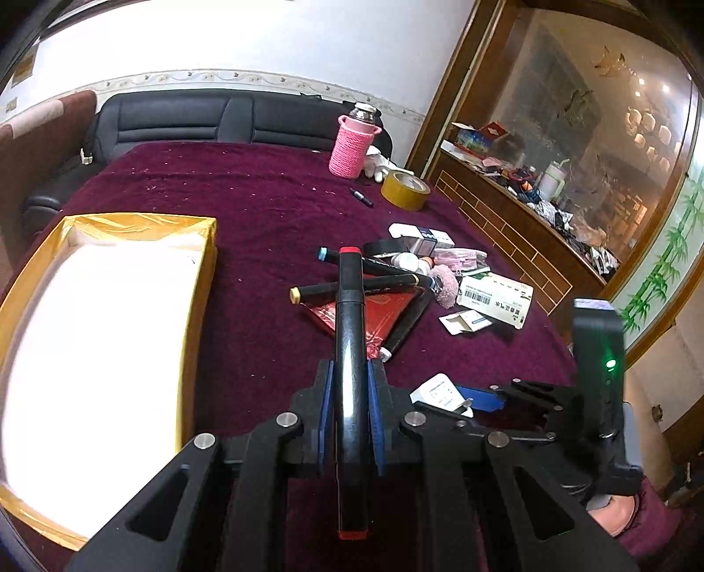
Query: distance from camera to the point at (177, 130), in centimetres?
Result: 101.2 centimetres
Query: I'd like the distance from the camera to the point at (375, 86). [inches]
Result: 56.2 inches
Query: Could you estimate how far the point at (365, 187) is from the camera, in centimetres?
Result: 59.5 centimetres
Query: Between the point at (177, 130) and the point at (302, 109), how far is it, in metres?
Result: 0.712 metres
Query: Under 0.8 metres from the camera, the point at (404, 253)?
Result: yep
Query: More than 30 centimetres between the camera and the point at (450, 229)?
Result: yep
